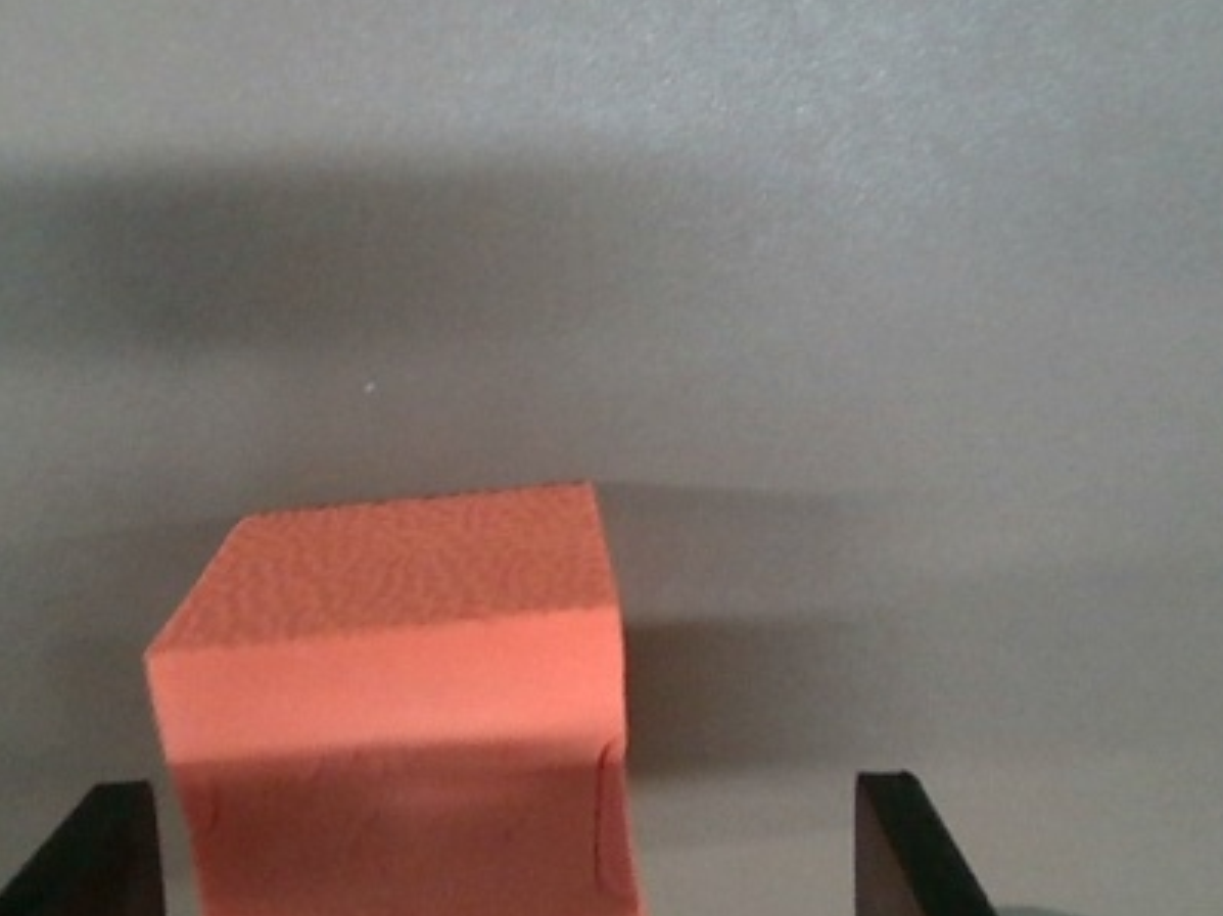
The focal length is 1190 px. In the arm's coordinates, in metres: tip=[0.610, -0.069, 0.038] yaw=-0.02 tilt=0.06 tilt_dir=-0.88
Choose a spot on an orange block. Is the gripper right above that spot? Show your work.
Orange block: pixel (406, 822)
Going straight down, the gripper lands at: (512, 813)
Gap right in the image ≈ -0.012 m
Gap up in the image ≈ 0.011 m
Image right, in the arm's axes = (cos(yaw), sin(yaw)) = (cos(-0.02), sin(-0.02)) = (1.000, -0.020)
Image up, in the arm's axes = (-sin(yaw), cos(yaw)) = (0.020, 1.000)
Move = gap right × image right + gap up × image up = -0.012 × (1.000, -0.020) + 0.011 × (0.020, 1.000) = (-0.012, 0.011) m
New position = tip + move = (0.610, -0.069) + (-0.012, 0.011) = (0.598, -0.058) m
Distance to move = √((-0.012)² + 0.011²) = 0.016 m
Lined up (within 0.02 m)? 0.016 < 0.02, so yes
